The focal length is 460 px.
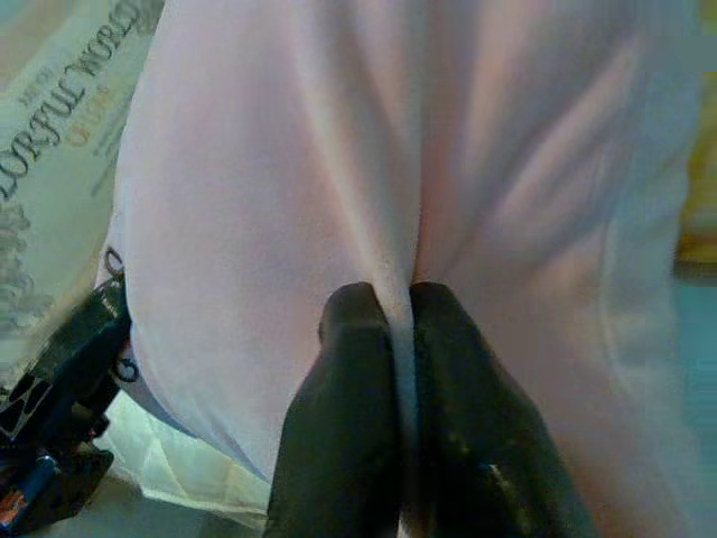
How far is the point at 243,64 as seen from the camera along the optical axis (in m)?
0.109

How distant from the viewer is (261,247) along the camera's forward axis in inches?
4.25

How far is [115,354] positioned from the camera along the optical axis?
0.664 feet

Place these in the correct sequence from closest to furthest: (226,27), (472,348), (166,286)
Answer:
(472,348) < (226,27) < (166,286)

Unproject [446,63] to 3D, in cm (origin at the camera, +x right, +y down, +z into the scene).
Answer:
(1.9, -4.3, 9.6)

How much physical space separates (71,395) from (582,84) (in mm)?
224

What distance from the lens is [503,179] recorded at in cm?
10.3

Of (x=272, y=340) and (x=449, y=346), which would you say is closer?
(x=449, y=346)

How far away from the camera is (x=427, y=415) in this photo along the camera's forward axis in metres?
0.065

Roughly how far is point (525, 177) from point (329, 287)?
0.168ft

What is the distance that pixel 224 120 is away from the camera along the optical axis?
0.370 feet

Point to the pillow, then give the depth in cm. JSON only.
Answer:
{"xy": [392, 168], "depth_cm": 9.3}

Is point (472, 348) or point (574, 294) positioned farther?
point (574, 294)

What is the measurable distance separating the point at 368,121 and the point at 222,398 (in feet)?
0.277

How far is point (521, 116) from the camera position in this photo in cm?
9.9

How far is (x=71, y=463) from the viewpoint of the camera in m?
0.206

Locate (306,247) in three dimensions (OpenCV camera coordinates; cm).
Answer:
(-1.1, -0.4, 10.1)

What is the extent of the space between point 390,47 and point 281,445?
77 millimetres
